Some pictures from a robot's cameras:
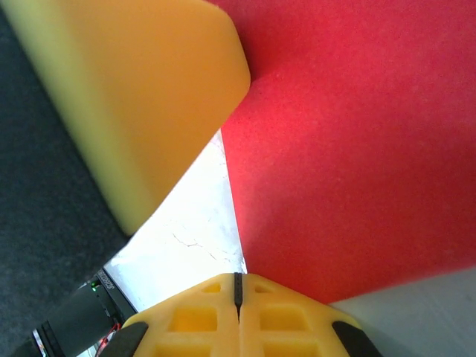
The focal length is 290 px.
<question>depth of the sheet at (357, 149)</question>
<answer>5.0 centimeters</answer>
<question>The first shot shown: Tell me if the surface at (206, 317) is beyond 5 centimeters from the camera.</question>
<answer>yes</answer>
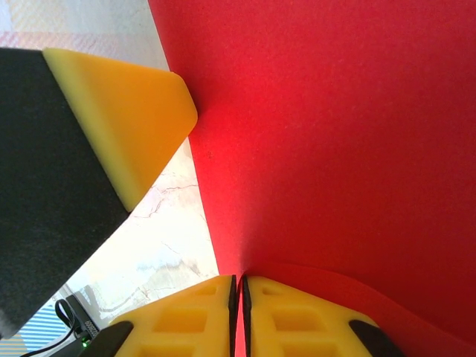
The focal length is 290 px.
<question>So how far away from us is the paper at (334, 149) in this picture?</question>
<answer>6.2 centimeters</answer>
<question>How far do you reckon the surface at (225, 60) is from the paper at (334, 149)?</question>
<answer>3.8 centimeters</answer>
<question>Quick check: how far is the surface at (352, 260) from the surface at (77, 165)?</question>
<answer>6.3 centimeters</answer>
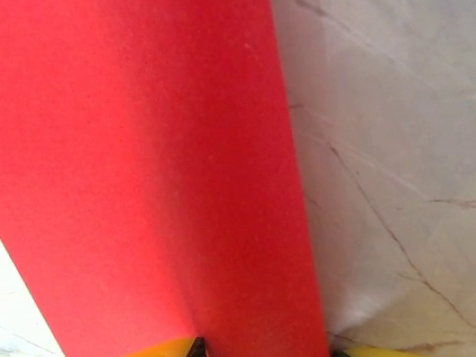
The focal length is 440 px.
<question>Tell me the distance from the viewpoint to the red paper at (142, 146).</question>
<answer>8.0 centimeters</answer>
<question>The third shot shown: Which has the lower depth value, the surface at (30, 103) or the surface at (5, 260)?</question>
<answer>the surface at (30, 103)</answer>
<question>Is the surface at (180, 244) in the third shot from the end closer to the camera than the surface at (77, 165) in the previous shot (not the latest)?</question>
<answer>no</answer>
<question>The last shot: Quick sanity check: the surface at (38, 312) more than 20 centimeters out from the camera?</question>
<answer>no</answer>
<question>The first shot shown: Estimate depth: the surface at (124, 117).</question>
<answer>3.4 centimeters</answer>
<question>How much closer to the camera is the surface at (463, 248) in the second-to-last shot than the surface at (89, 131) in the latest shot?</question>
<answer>3.5 centimeters</answer>
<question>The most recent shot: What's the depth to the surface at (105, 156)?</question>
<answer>8.7 centimeters</answer>
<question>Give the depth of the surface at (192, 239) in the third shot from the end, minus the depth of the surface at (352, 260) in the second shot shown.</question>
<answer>4.9 centimeters</answer>
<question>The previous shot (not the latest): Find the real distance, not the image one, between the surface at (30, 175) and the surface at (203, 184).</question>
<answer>5.3 centimeters</answer>
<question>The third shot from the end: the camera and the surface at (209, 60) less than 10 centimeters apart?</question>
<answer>yes</answer>
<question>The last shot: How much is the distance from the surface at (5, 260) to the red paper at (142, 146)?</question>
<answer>6.9 centimeters</answer>
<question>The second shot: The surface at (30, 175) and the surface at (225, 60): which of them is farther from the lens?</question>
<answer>the surface at (225, 60)</answer>
